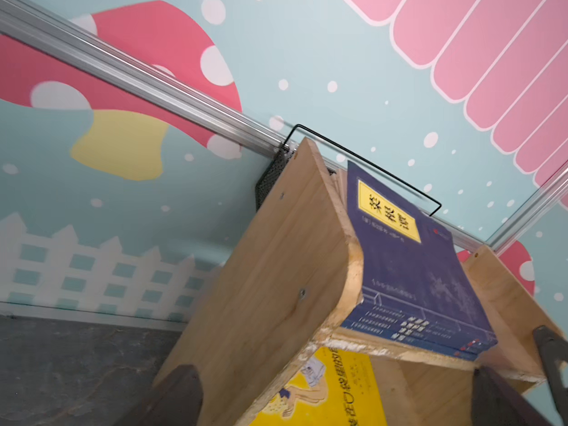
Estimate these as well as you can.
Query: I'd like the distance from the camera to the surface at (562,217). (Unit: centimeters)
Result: 64.6 cm.
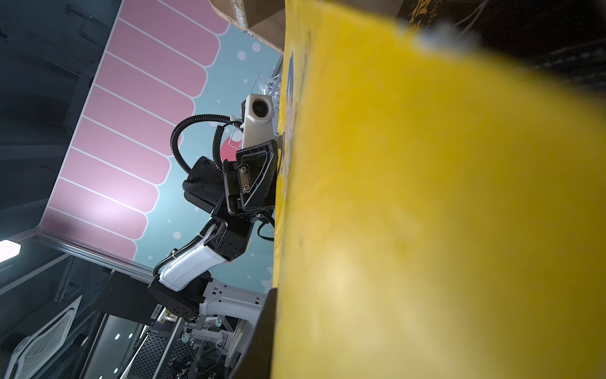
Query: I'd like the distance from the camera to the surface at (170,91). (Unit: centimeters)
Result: 71.2 cm.
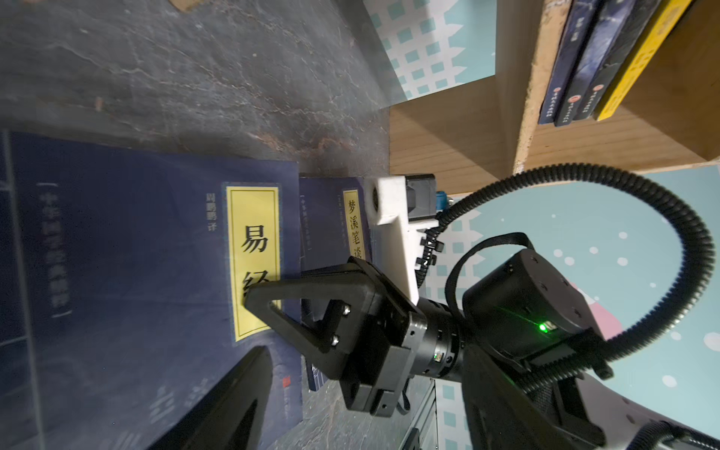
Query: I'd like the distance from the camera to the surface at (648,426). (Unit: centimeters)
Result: 16.3 cm.
